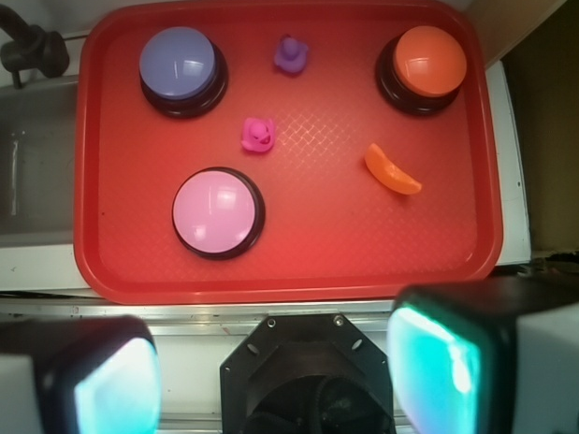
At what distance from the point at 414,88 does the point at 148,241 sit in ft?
0.970

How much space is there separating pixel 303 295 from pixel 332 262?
0.141 feet

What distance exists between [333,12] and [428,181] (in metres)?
0.205

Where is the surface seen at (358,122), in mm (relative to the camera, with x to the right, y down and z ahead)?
(71, -97, 318)

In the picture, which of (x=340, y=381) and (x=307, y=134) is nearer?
(x=340, y=381)

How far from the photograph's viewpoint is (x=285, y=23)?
323 mm

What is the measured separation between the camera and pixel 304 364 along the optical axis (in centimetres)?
23.0

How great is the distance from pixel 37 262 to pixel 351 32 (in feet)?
1.336

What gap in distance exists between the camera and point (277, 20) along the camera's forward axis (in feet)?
1.059

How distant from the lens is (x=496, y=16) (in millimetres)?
285

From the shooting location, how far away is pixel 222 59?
300 millimetres

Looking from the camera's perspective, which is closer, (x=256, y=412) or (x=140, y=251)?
(x=256, y=412)

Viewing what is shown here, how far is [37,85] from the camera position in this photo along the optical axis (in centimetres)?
30.6

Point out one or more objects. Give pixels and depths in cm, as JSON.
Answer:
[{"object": "orange crescent", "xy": [393, 171], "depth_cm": 29.3}, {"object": "red tray", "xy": [292, 276], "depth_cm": 30.0}, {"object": "pink duck", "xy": [258, 135], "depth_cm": 28.7}, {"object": "pink button", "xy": [217, 212], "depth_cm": 26.9}, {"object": "blue-purple button", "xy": [180, 65], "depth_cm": 27.8}, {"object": "orange button", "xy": [428, 63], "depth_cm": 29.0}]

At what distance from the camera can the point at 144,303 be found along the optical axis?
283 millimetres

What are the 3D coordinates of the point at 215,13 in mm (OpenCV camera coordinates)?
(-77, -213, 312)

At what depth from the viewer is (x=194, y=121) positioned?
0.307 meters
